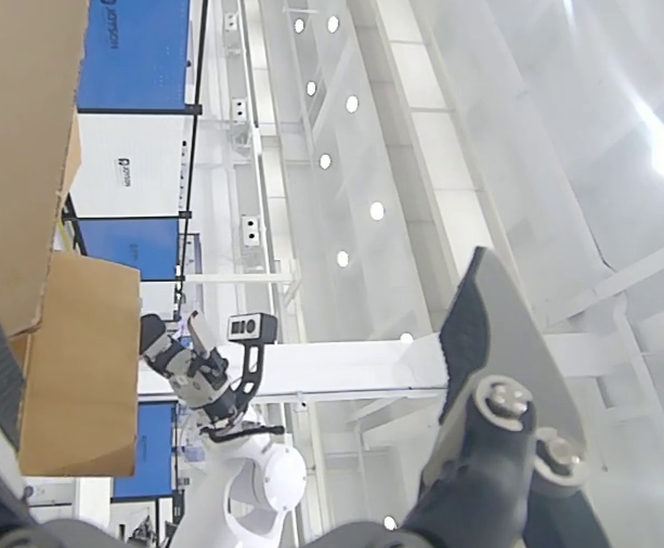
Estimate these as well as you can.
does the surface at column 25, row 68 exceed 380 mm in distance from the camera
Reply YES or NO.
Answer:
NO.
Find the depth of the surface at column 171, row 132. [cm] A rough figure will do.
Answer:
342 cm.
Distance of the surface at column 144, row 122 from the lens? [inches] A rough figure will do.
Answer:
129 in.
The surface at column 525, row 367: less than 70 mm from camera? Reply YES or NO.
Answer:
NO.
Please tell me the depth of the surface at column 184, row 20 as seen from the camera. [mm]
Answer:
2615 mm.
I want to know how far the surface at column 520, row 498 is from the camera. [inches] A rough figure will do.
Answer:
3 in.
